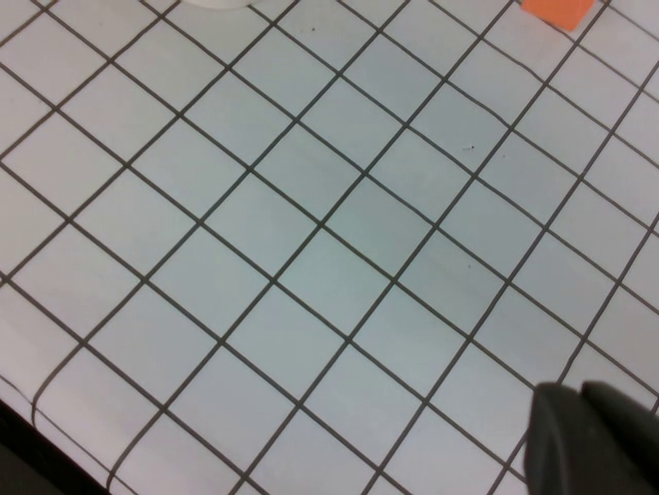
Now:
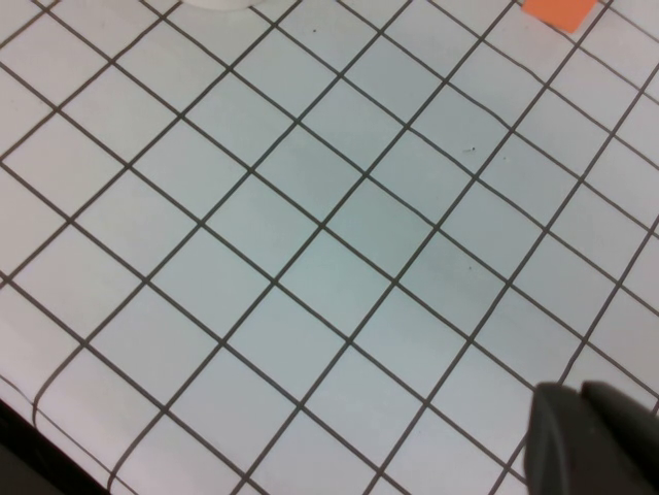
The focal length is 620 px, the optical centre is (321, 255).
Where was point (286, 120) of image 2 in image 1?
[285, 118]
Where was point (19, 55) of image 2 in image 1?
[18, 54]
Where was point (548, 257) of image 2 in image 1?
[547, 255]
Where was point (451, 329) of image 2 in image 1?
[450, 328]
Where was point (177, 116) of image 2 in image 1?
[176, 114]
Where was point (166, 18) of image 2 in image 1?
[164, 17]
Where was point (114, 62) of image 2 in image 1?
[113, 61]
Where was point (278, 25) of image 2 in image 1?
[277, 24]
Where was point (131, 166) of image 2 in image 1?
[130, 165]
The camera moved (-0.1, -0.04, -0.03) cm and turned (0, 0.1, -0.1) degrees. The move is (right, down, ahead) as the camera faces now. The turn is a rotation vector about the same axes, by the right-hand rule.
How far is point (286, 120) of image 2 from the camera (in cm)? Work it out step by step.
Match in image 1: (285, 118)
Lens distortion: small
With the camera's turn undone = (285, 118) rotated by (0, -0.1, 0.1) degrees = (284, 118)
Parallax in x = 284 - 286 = -2 px, too small to triangulate
Estimated depth ≈ 34.4 cm
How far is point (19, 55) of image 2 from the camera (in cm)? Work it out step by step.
Match in image 1: (18, 54)
Lens distortion: small
With the camera's turn undone = (18, 54) rotated by (0, -0.1, 0.1) degrees = (17, 53)
Parallax in x = 17 - 19 = -2 px, too small to triangulate
Estimated depth ≈ 33.2 cm
